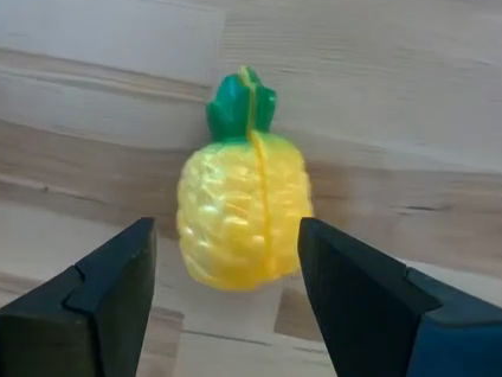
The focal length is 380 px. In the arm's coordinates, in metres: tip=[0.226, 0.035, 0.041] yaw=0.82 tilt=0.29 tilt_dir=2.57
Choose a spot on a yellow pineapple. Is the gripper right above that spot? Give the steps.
Yellow pineapple: at (245, 211)
Spot straight below the gripper: (235, 229)
Gap right in the picture ≈ 0.003 m
Gap up in the picture ≈ 0.006 m
Picture right, in the arm's axes = (cos(yaw), sin(yaw)) = (cos(0.82), sin(0.82)) = (0.682, 0.731)
Picture up, in the arm's axes = (-sin(yaw), cos(yaw)) = (-0.731, 0.682)
Move = gap right × picture right + gap up × picture up = 0.003 × (0.682, 0.731) + 0.006 × (-0.731, 0.682) = (-0.002, 0.006) m
Goal = tip + move = (0.226, 0.035) + (-0.002, 0.006) = (0.224, 0.041) m
Length of the move = √((-0.002)² + 0.006²) = 0.006 m
Lined up (within 0.02 m)? 0.006 < 0.02, so yes
